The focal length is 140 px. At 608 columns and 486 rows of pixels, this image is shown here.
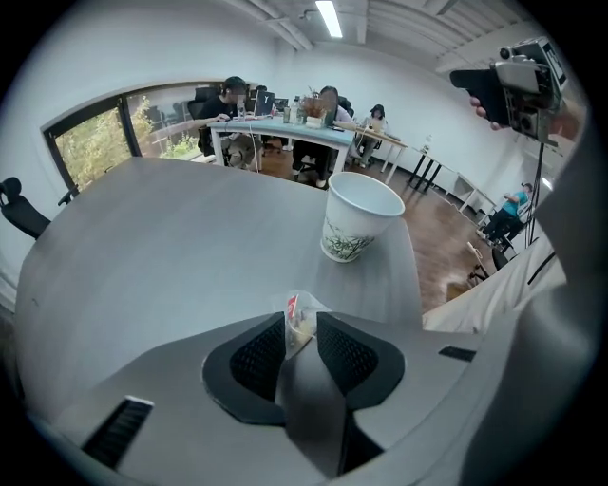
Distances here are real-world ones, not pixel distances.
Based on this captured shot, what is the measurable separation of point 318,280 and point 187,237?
0.192m

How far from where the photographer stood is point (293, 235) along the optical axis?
20.5cm

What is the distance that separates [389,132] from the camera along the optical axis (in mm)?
2630

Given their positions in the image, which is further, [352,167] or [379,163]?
[379,163]

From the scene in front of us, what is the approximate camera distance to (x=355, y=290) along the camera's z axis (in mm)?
159

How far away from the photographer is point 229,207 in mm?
229

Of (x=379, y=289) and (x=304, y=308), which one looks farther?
(x=379, y=289)

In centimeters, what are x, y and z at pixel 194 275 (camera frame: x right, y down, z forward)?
(-12.6, 4.1, 14.3)

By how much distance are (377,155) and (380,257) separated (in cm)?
417.1

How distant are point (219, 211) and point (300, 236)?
0.143 metres

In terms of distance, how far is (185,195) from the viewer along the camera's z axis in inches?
9.40

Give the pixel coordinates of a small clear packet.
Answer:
[298, 321]

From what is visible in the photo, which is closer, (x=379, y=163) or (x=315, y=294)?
(x=315, y=294)

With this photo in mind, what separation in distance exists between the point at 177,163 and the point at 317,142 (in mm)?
834

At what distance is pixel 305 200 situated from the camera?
0.879 ft

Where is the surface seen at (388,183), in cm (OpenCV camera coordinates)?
(161.7, -108.4, 234.3)

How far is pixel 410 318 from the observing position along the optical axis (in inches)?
5.46

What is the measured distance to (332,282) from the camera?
0.538 ft
